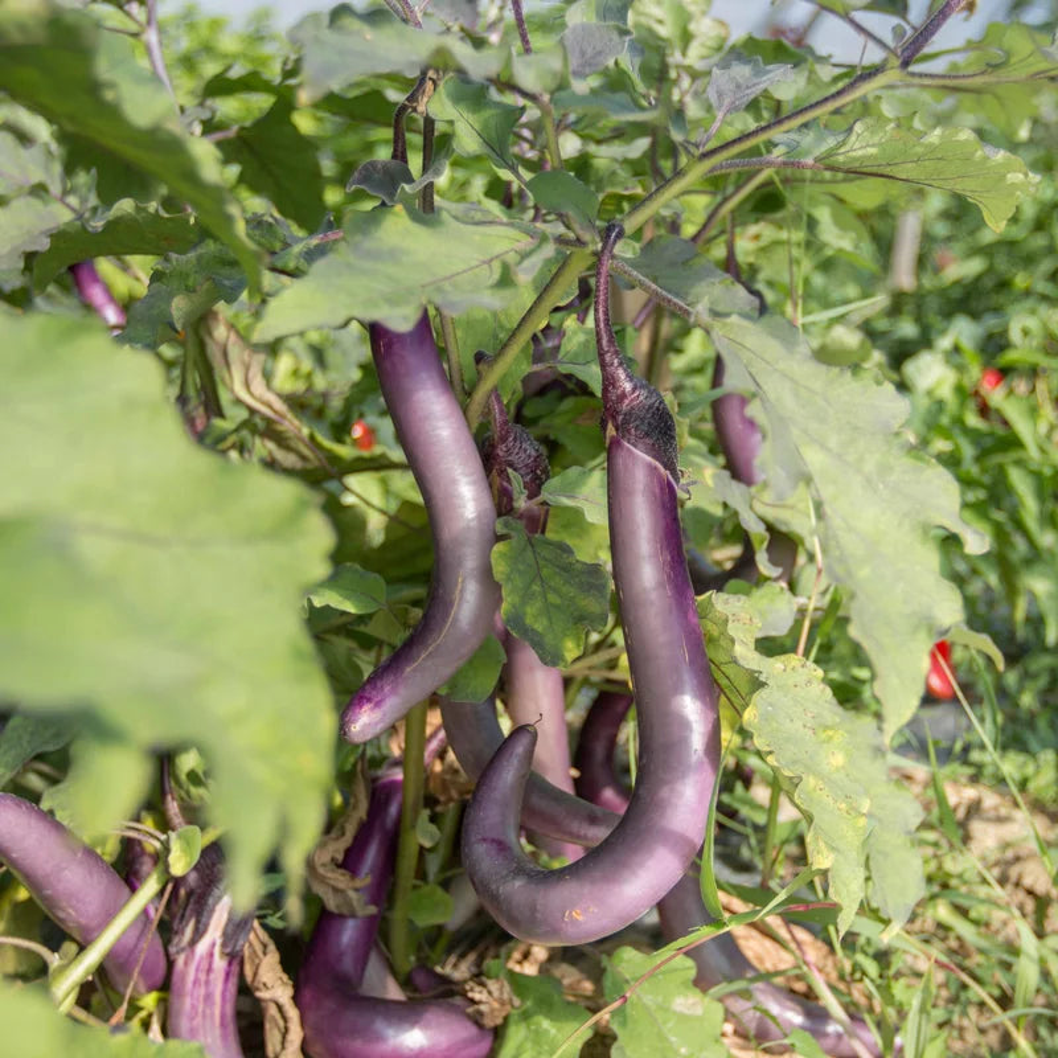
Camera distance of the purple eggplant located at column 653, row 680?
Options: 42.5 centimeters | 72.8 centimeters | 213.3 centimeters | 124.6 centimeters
72.8 centimeters
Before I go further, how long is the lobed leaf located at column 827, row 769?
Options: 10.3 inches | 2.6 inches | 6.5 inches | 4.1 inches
6.5 inches
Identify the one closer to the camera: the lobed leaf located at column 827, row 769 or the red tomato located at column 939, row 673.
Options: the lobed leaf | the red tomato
the lobed leaf
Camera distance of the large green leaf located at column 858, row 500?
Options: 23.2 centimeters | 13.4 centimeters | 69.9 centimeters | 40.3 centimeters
69.9 centimeters
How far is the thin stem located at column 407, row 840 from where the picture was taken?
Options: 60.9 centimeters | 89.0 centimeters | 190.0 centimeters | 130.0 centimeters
89.0 centimeters
